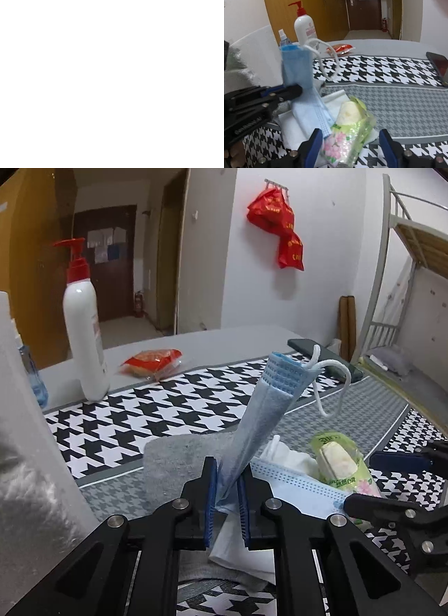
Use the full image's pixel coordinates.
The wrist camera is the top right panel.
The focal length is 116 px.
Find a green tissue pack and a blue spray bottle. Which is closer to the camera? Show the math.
Green tissue pack: at (350, 136), depth ≈ 12.0 cm
Blue spray bottle: at (284, 38), depth ≈ 30.6 cm
Depths: 12.0 < 30.6
Closer: green tissue pack
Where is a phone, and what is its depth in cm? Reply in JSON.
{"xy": [446, 72], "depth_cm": 20.7}
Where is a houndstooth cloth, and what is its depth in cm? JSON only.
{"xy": [416, 108], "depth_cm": 16.8}
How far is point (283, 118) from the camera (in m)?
0.156
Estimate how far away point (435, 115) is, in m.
0.153
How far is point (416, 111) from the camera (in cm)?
16.4
